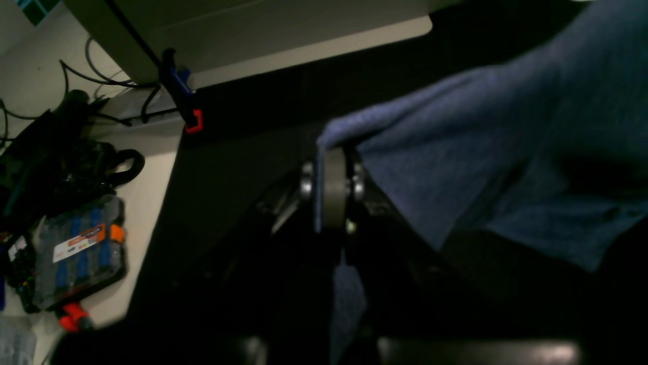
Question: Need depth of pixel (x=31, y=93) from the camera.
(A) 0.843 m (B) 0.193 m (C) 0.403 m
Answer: A

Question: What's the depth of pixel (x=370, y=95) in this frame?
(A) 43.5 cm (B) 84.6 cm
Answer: A

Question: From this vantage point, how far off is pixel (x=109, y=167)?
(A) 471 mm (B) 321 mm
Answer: A

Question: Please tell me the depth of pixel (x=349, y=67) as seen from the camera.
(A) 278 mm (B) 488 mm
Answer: B

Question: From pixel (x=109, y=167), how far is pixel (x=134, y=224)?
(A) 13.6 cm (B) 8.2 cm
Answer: A

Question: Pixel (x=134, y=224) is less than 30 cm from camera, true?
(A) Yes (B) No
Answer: B

